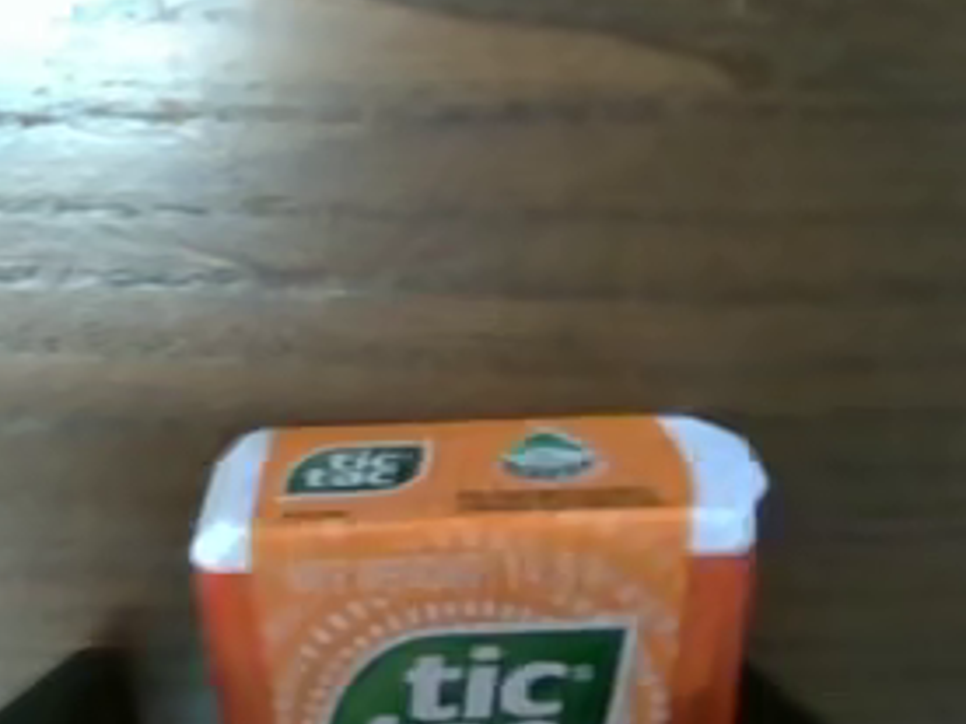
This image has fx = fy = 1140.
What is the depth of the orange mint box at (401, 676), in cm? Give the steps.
Actual size ≈ 3.6 cm
Opposite edges: (215, 676), (736, 676)
Size in pixels = 736 - 215 = 521 px
Depth = focal length × actual size / size in pixels = 1140 × 3.6 / 521 = 7.9 cm
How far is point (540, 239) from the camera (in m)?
0.086
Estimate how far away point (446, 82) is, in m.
0.082
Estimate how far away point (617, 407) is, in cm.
9.1
